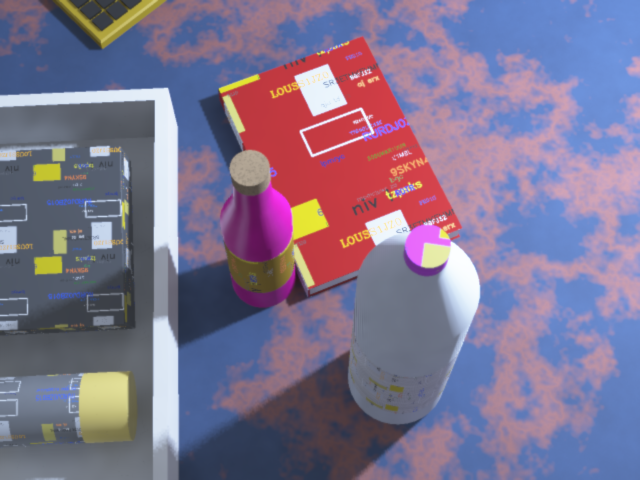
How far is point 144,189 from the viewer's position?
3.488ft

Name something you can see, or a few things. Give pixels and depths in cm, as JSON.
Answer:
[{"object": "bottle", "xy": [258, 233], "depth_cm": 87.6}]

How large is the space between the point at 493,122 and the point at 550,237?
134mm

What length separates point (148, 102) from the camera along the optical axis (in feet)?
3.357

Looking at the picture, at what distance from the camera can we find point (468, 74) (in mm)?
1118

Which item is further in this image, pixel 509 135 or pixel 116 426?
pixel 509 135

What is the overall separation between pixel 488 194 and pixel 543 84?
0.139m

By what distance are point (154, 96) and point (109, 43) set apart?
0.142 metres

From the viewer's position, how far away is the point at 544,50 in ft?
3.704

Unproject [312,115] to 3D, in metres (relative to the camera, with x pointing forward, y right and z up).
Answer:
(1.074, -0.007, 0.122)

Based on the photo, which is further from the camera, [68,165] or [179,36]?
[179,36]

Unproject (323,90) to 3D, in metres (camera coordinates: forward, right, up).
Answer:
(1.085, 0.003, 0.148)

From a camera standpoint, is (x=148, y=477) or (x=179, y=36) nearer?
(x=148, y=477)

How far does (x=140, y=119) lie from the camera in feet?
3.451

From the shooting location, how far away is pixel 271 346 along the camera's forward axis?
1.005 metres

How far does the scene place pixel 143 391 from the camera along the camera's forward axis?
3.232ft

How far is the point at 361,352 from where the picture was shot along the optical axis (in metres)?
0.846

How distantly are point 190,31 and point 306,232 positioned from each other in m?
0.267
